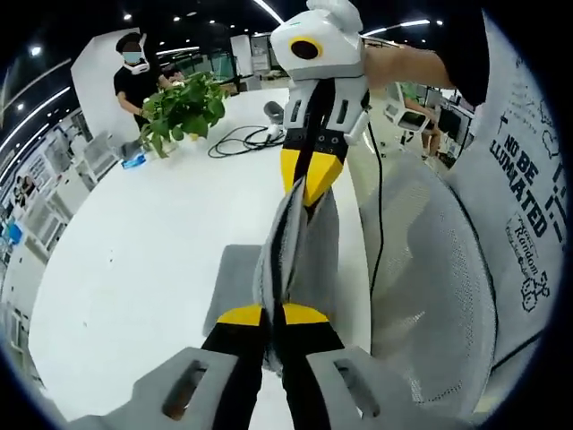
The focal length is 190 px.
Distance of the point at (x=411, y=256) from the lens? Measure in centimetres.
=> 25 cm
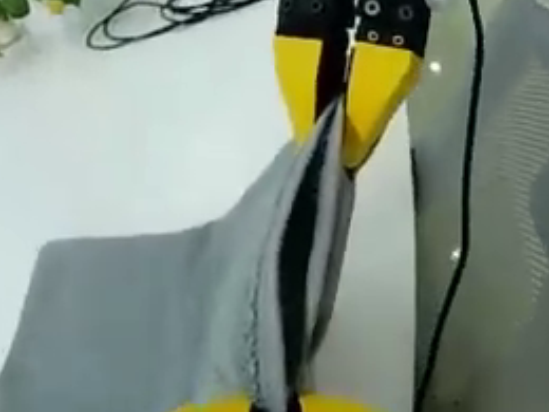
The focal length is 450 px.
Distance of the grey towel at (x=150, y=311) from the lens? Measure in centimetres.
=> 33 cm
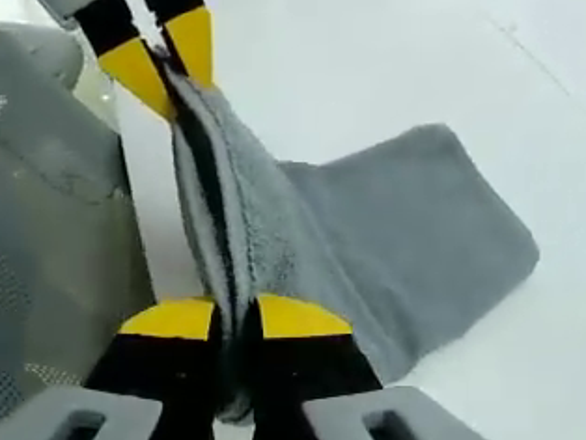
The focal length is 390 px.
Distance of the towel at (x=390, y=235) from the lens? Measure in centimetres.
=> 32 cm
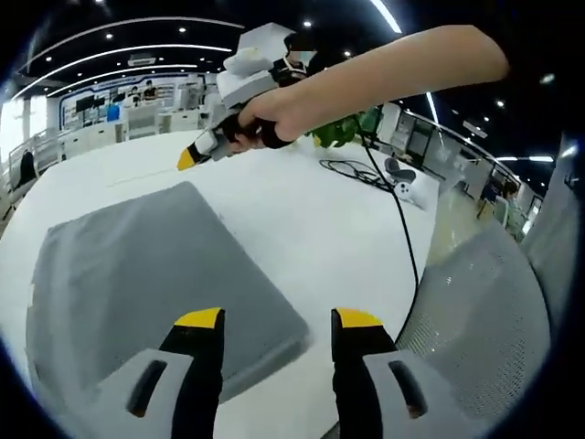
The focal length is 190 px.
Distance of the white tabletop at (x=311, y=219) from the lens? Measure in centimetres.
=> 35 cm
